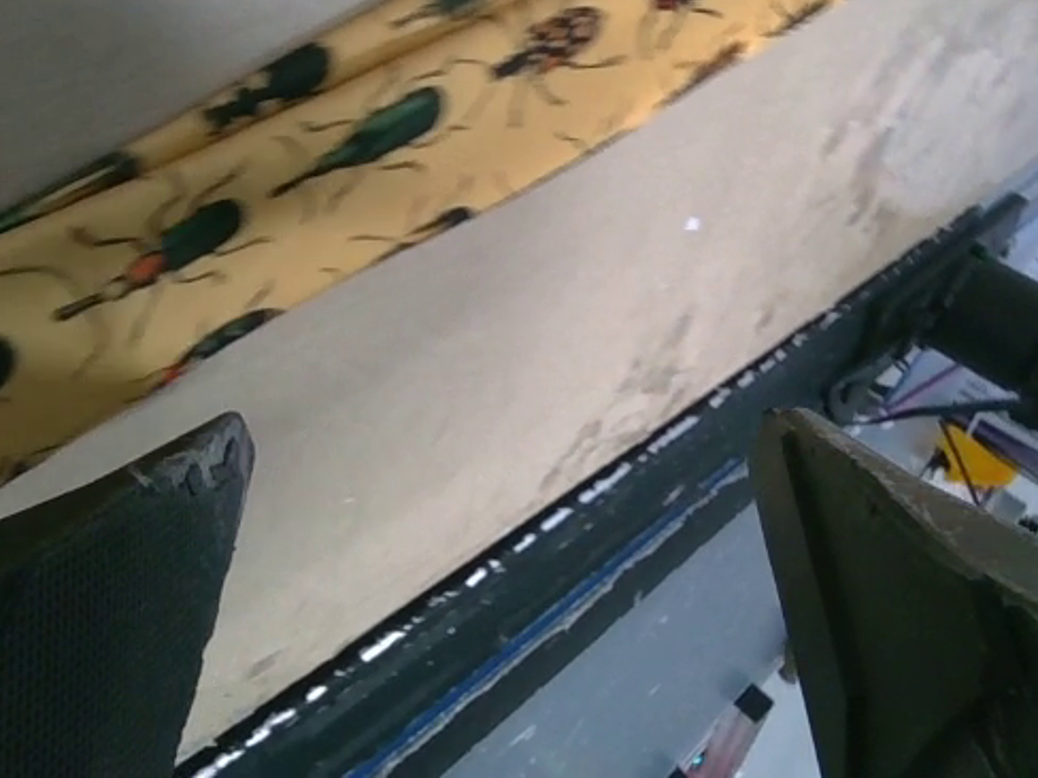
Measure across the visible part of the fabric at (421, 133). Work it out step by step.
True size ≈ 4.1 cm
Edge pixels: (357, 14), (467, 218)
Apparent size = √((467 - 357)² + (218 - 14)²) = 232 px
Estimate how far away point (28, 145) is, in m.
0.114
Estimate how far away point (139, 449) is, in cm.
15.5
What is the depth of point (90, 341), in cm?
12.4
